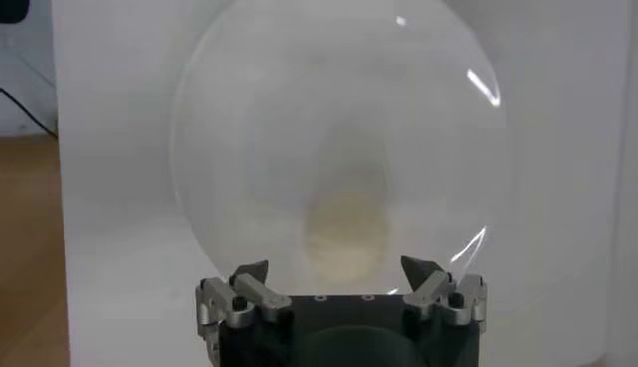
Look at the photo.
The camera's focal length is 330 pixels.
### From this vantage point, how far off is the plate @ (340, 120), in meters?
0.300 m

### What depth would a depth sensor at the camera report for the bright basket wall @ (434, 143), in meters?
not in the image

